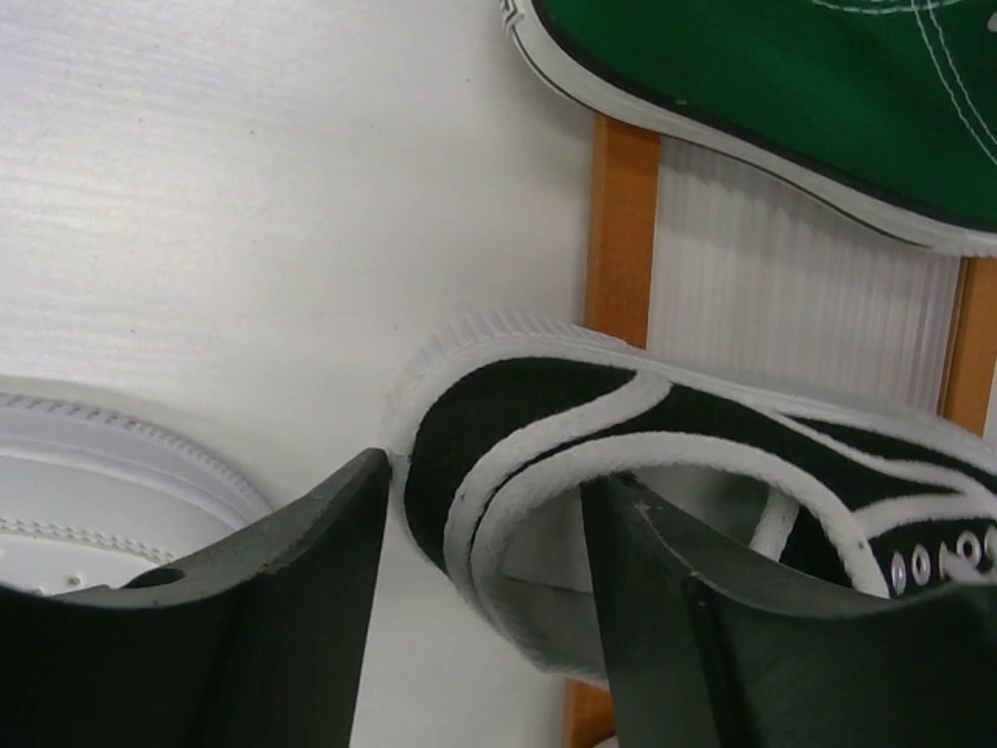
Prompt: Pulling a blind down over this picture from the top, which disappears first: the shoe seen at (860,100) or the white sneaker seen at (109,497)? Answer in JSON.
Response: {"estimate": "the shoe"}

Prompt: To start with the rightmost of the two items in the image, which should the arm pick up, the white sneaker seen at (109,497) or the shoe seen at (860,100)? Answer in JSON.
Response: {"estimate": "the shoe"}

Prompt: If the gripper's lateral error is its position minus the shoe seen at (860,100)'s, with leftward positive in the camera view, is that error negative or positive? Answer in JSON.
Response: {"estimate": "positive"}

